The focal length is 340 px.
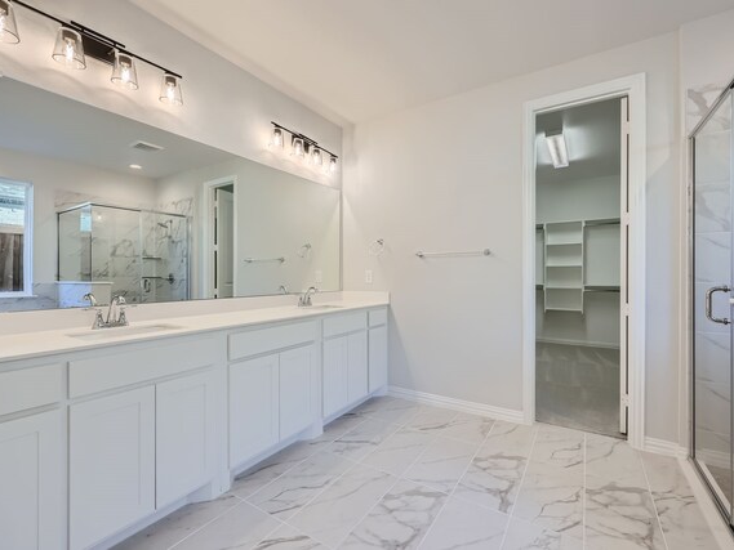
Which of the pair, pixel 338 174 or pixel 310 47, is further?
pixel 338 174

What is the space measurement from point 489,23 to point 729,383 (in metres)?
2.30

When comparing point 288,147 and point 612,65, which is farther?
point 288,147

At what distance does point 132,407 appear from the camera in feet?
4.65

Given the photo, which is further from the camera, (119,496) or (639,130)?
(639,130)

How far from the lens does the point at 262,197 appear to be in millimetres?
2691

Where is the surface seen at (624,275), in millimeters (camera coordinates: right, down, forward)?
(1759, 0, 2234)

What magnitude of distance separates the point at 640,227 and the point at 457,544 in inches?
82.6

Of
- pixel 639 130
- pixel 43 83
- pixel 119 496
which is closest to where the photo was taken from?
pixel 119 496

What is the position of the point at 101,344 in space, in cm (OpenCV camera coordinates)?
(-98, 26, 132)

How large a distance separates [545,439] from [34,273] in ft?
9.89

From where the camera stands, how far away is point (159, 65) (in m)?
2.07

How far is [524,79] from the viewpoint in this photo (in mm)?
2506

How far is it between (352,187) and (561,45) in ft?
6.43

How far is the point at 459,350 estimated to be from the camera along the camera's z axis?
2.78 meters

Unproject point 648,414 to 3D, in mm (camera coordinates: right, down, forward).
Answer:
(1799, 889, 2090)

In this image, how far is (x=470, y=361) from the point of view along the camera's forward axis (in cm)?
273

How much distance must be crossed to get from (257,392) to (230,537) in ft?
2.12

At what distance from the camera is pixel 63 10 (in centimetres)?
171

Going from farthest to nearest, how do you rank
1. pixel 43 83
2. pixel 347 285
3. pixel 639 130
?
pixel 347 285
pixel 639 130
pixel 43 83

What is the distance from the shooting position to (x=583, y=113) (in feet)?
9.64

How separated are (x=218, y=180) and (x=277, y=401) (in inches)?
59.2

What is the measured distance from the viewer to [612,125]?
125 inches
